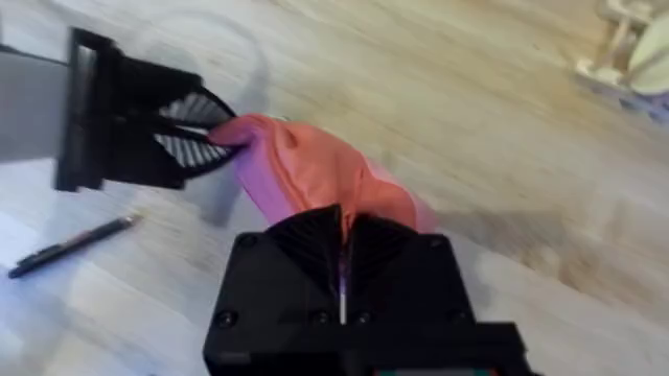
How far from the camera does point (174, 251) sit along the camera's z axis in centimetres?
37.4

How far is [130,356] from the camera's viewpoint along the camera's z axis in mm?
365

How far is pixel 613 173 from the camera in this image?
1.129 ft

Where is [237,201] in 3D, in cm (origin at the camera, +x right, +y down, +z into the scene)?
(-9.9, 1.8, 37.4)

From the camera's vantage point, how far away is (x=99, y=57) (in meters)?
0.234

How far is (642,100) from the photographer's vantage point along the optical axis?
1.108 ft

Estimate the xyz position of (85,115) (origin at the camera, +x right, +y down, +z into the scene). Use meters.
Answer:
(-0.157, -0.042, 0.236)

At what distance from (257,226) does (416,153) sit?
0.168 metres

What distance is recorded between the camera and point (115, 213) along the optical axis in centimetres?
38.5

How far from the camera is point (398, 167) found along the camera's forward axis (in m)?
0.364

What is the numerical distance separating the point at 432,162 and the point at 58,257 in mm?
383

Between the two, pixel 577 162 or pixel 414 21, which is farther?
pixel 414 21

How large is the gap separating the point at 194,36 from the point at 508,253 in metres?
0.378

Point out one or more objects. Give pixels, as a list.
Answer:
- bag [315, 168]

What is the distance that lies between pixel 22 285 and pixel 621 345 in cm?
56.4

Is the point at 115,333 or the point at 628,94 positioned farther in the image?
the point at 115,333

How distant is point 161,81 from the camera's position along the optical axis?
26.9 cm
